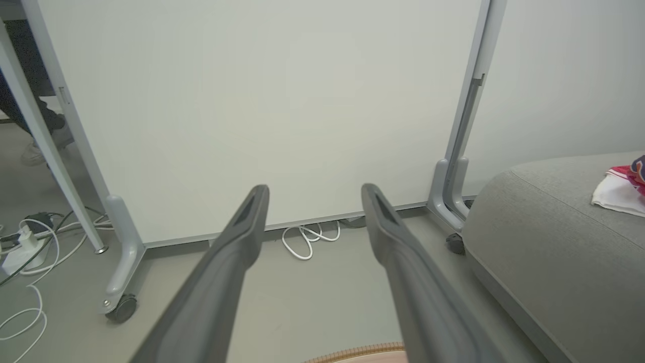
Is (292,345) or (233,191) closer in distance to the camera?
(292,345)

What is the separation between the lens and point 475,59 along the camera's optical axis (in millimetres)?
669

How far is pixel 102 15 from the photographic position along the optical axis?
0.449m

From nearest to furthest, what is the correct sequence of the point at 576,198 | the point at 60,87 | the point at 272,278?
the point at 576,198 < the point at 60,87 < the point at 272,278

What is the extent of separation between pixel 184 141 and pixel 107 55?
0.734ft

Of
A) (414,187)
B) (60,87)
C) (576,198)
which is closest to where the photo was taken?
(576,198)

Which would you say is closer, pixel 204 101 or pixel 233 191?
pixel 204 101

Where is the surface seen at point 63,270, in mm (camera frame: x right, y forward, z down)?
(-783, 699, 291)

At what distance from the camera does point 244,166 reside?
0.658 metres

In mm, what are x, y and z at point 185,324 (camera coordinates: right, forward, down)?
(-31, 53, 34)

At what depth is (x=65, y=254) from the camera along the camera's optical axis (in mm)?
754

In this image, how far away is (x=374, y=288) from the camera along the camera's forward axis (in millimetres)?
656

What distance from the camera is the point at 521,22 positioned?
64.1 cm

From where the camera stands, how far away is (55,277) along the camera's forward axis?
67.5cm

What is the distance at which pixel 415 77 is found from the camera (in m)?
0.652

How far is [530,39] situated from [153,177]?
1091 millimetres

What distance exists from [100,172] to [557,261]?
3.196 feet

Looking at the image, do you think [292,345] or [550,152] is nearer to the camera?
[292,345]

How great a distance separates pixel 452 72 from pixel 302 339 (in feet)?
2.543

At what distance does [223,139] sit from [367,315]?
0.556 metres

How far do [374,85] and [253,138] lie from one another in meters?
0.340

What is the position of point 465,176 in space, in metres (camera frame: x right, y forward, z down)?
(0.507, 0.869, 0.008)

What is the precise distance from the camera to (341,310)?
60.3 cm
